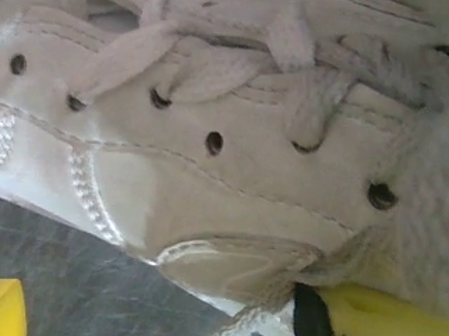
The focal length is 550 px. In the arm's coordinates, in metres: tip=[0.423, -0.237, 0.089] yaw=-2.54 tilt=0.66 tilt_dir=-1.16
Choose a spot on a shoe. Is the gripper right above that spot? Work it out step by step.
Shoe: pixel (148, 78)
Spot straight below the gripper: (127, 264)
Offset right in the image ~ -0.003 m
Offset up in the image ~ 0.037 m
Image right, in the arm's axes = (cos(yaw), sin(yaw)) = (cos(-2.54), sin(-2.54)) = (-0.824, -0.566)
Image up, in the arm's axes = (-sin(yaw), cos(yaw)) = (0.566, -0.824)
Move = offset right * image right + offset up * image up = -0.003 * (-0.824, -0.566) + 0.037 * (0.566, -0.824) = (0.023, -0.029) m
New position = tip + move = (0.423, -0.237) + (0.023, -0.029) = (0.446, -0.266) m
Length of the move = sqrt(0.023**2 + (-0.029)**2) = 0.037 m
Lined up (within 0.02 m)? 0.037 >= 0.02, so no
